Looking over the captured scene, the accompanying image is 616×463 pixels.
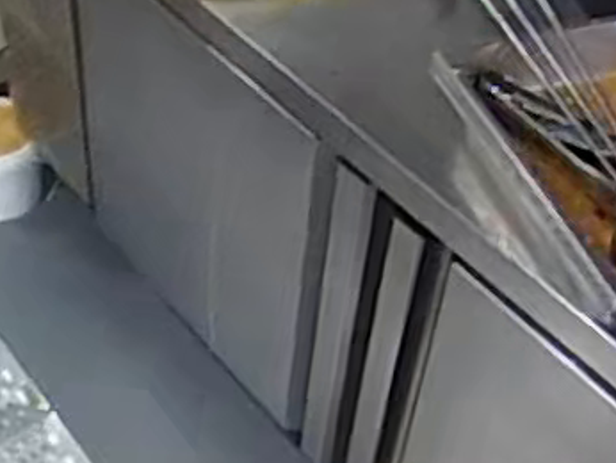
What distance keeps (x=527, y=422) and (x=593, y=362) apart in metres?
0.225

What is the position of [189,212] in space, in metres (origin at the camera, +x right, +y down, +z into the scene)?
(-0.170, -0.027, 1.557)

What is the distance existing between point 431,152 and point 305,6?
0.260 m

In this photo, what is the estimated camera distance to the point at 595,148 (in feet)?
3.076

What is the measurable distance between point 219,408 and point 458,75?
35.09 inches

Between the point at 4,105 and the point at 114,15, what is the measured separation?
2.192 feet

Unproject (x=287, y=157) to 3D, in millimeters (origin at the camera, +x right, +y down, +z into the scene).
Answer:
(-28, -101, 1483)

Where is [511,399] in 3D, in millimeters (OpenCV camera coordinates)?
(200, 165, 1092)

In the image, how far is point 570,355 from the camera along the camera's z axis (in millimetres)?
907

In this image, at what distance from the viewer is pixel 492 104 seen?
97.3 cm

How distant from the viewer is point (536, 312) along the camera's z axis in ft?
3.002

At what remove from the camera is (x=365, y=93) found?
3.621 ft

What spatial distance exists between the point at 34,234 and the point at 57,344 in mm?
211

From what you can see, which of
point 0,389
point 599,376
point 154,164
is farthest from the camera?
point 0,389

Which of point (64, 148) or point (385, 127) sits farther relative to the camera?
point (64, 148)

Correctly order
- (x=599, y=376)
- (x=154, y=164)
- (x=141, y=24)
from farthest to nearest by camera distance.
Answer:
(x=154, y=164) → (x=141, y=24) → (x=599, y=376)

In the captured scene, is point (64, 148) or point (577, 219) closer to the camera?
point (577, 219)

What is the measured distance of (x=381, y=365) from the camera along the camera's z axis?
121.8cm

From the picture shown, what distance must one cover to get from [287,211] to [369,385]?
380mm

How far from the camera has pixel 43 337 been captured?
1.735 metres

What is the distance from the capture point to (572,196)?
0.928 meters

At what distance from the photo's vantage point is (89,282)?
5.901 ft

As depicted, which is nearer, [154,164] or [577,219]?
[577,219]
